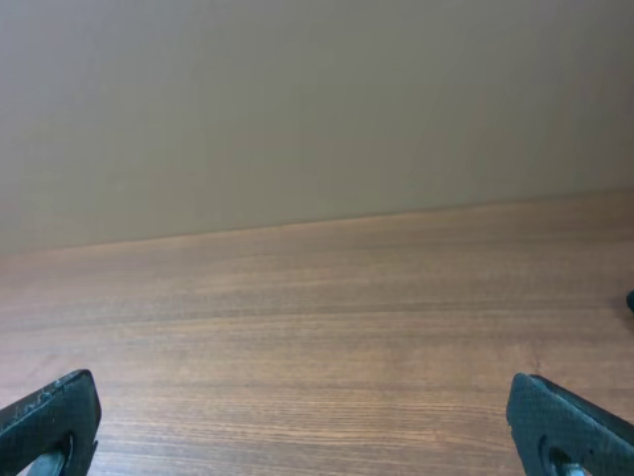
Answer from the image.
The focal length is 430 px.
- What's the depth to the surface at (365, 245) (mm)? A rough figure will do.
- I'd estimate 554 mm.
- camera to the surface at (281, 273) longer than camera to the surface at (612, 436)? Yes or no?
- Yes
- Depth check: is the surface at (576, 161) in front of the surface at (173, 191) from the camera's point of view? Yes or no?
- Yes
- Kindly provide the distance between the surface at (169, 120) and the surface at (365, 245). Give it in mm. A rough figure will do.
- Around 328 mm, point to point.
